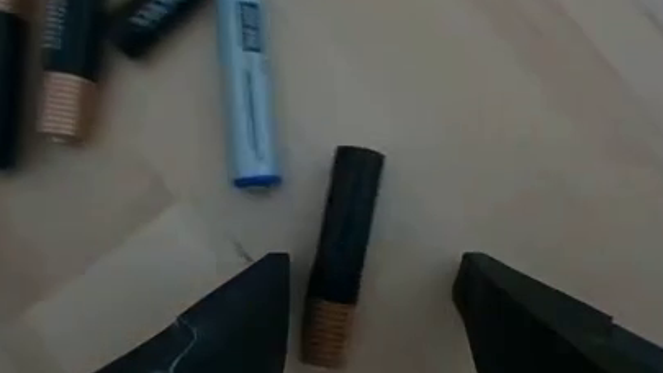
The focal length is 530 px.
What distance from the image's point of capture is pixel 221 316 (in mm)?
73

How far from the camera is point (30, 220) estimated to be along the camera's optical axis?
0.110 m

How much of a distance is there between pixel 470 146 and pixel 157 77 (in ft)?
0.222

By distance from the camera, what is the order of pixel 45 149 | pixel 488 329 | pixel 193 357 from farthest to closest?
pixel 45 149 → pixel 488 329 → pixel 193 357

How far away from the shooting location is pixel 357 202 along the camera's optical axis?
103 mm

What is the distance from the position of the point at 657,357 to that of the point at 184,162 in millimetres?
88

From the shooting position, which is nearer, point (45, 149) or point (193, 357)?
point (193, 357)

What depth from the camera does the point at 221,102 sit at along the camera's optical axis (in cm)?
11.2

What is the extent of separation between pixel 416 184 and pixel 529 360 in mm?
43

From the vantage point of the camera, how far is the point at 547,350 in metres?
0.073

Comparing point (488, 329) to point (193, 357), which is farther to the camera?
point (488, 329)

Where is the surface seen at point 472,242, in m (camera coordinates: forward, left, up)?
(0.108, -0.028, -0.011)

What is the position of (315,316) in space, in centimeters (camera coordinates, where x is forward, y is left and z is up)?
(10.3, 0.3, -2.5)

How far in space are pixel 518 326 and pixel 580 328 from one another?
12 millimetres

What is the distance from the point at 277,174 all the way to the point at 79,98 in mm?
45

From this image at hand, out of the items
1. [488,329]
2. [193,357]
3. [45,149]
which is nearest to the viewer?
[193,357]

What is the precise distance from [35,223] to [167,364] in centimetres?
6.7

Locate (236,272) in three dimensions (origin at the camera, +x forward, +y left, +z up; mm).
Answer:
(109, 19, -18)

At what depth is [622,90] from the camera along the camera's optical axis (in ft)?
0.363

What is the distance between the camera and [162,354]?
6.3cm

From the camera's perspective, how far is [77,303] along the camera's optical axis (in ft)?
0.356

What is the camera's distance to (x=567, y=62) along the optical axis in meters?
0.111
